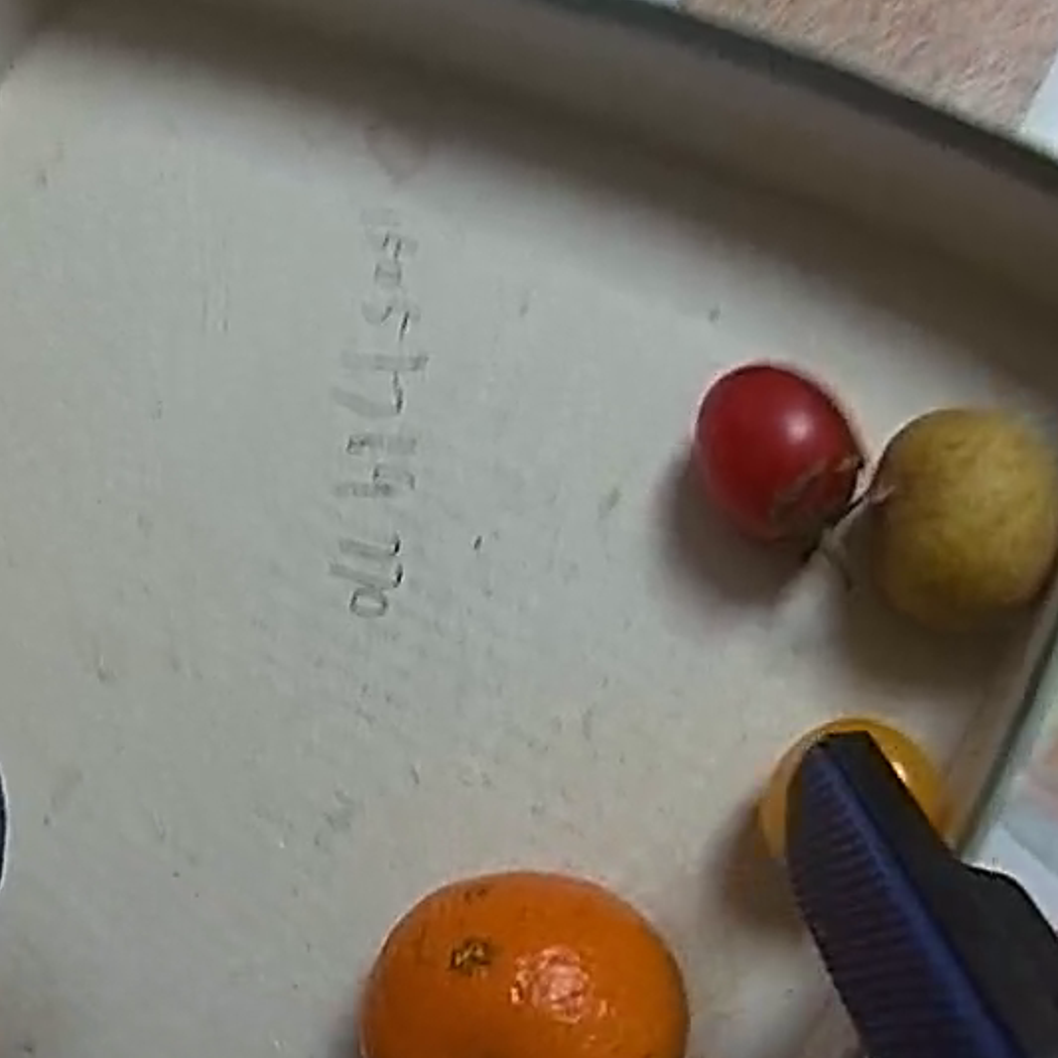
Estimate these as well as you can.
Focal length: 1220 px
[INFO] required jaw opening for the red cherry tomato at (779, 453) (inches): 0.9
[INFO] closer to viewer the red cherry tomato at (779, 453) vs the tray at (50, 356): red cherry tomato
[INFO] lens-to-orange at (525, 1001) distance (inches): 4.8
